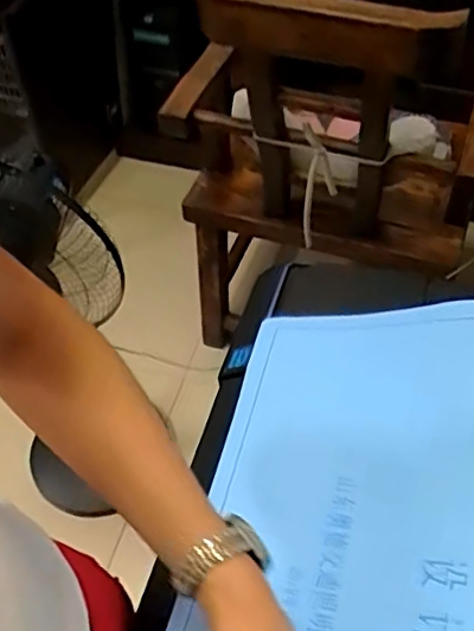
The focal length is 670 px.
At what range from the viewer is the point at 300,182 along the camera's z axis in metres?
1.366

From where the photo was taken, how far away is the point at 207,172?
5.262 ft

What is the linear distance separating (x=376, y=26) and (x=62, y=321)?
72.2cm

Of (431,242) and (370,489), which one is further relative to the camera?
(431,242)

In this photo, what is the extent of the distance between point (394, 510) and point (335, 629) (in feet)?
0.338

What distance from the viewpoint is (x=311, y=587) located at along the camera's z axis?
51.7 cm

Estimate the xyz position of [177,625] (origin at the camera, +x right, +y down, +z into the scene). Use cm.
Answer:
(-4.5, 23.3, 49.8)

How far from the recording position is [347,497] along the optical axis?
556 mm

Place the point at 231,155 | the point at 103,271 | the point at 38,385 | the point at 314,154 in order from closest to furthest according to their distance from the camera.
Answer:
the point at 38,385 → the point at 103,271 → the point at 314,154 → the point at 231,155

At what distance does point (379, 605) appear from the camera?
1.593ft

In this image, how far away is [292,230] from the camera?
55.83 inches

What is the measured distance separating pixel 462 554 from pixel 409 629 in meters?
0.068

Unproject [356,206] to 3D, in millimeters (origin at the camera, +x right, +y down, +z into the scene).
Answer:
(247, -226, 1396)

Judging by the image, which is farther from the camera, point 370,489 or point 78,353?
point 370,489

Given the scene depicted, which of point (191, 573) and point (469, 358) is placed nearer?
point (191, 573)

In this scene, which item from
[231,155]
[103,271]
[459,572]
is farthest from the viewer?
[231,155]

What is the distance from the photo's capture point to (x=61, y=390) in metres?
0.425

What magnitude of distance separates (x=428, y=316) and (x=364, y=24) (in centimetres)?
51.2

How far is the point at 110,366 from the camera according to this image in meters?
0.430

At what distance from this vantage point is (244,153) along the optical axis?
63.32 inches

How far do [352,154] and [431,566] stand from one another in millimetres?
863

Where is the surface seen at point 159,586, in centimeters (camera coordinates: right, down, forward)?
(-7.3, 25.4, 62.5)

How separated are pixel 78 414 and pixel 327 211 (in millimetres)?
1107
